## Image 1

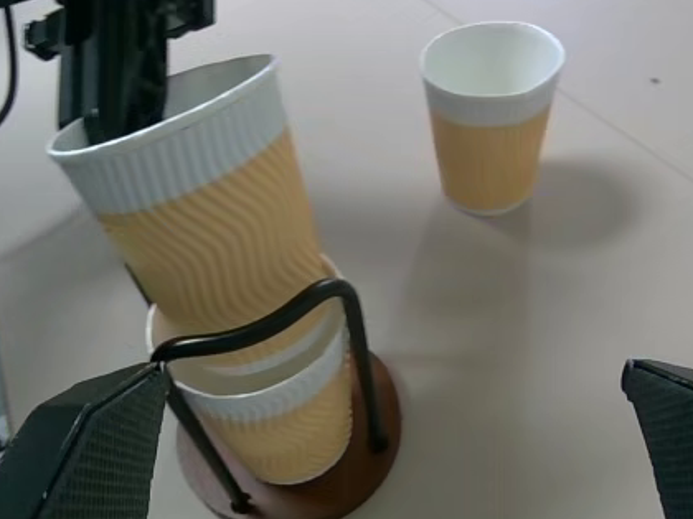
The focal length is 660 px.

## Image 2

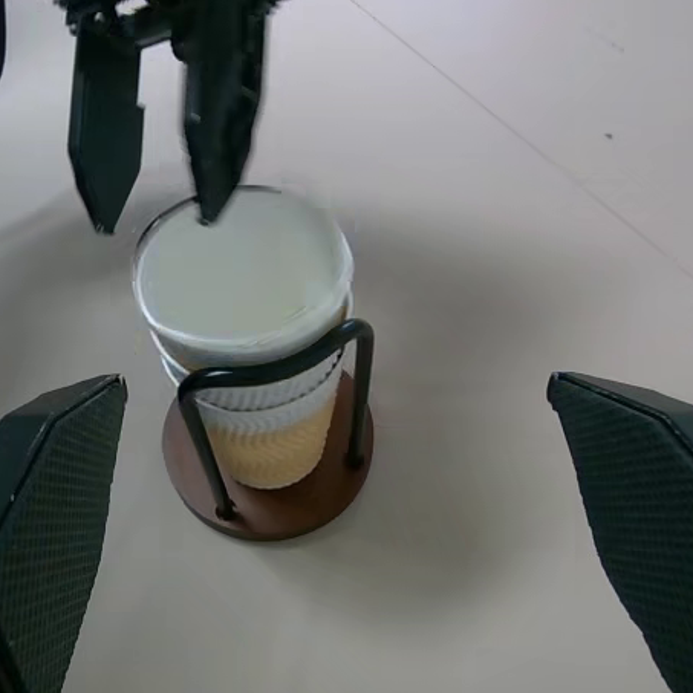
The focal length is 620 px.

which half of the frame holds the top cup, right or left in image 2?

Left.

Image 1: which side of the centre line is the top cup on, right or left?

Right.

